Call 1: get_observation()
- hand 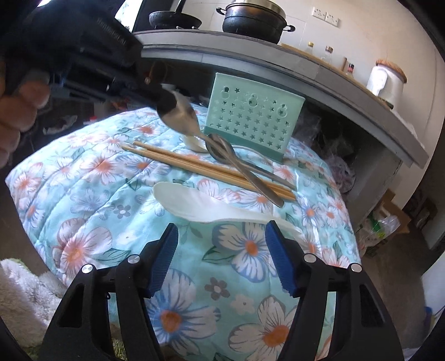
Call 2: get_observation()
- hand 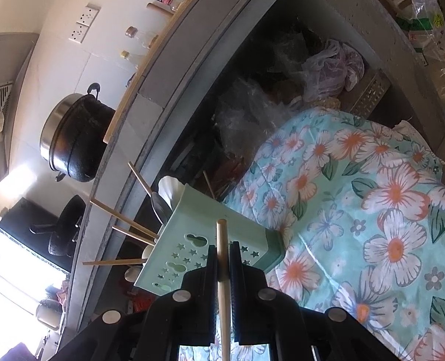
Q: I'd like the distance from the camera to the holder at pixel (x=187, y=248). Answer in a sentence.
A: From where the picture was taken, the holder at pixel (x=187, y=248) is about 25.9 cm away.
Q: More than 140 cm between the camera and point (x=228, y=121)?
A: no
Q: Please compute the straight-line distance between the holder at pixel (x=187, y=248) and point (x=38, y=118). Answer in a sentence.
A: A straight line from the holder at pixel (x=187, y=248) to point (x=38, y=118) would be 116.3 cm long.
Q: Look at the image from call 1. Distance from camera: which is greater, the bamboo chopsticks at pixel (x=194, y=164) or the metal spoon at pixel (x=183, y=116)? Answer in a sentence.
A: Comparing how far the bamboo chopsticks at pixel (x=194, y=164) and the metal spoon at pixel (x=183, y=116) are from the camera, the farther is the bamboo chopsticks.
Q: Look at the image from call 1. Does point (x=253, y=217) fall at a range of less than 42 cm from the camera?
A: yes
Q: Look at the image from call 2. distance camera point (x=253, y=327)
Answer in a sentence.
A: The estimated depth of point (x=253, y=327) from the camera is 6.8 cm.
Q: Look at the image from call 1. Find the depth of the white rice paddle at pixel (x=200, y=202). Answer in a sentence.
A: Looking through the camera, the white rice paddle at pixel (x=200, y=202) is about 17.7 cm away.
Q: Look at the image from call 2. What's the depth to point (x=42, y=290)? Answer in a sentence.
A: The distance from the camera to point (x=42, y=290) is 105.5 cm.
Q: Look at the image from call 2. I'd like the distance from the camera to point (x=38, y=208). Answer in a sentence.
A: From the look of it, point (x=38, y=208) is 106.5 cm from the camera.
